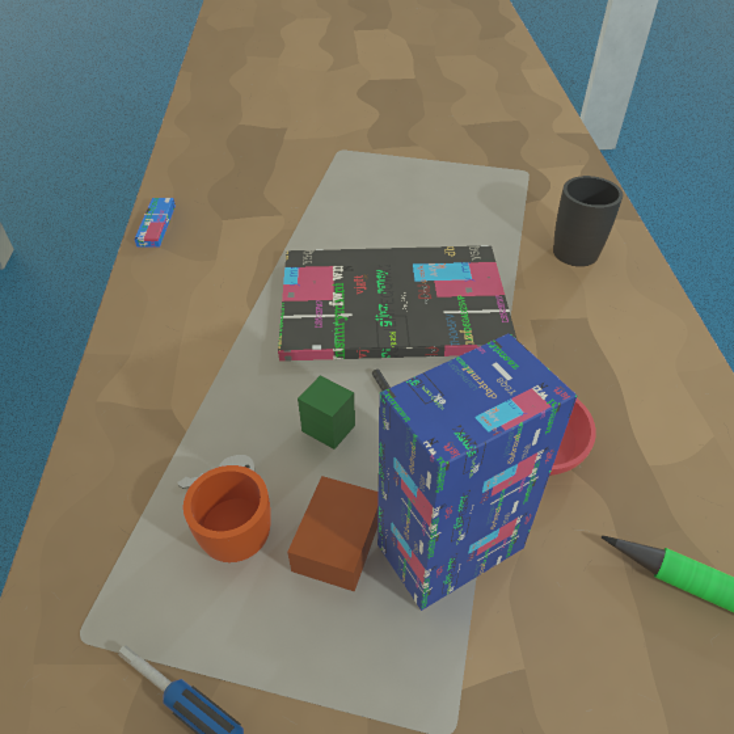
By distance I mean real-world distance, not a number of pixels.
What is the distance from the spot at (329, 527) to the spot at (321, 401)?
8.9cm.

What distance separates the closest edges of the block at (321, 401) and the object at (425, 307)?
5.0cm.

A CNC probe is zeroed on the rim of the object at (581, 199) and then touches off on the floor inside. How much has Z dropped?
6.3cm.

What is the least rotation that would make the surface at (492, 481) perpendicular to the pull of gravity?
90°.

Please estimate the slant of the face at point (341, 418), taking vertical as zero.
1°.

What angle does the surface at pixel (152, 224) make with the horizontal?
0°.

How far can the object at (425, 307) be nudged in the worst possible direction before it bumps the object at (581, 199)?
5.8cm.

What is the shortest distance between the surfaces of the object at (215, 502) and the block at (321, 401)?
6.1cm.

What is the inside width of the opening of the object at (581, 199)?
4.4cm.

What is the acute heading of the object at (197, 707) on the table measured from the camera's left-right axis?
33°.

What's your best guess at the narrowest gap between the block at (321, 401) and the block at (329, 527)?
3.8cm.

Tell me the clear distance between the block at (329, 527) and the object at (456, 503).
0.4cm.

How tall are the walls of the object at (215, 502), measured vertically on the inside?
2.9cm.

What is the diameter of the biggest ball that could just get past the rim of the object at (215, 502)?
4.1cm.

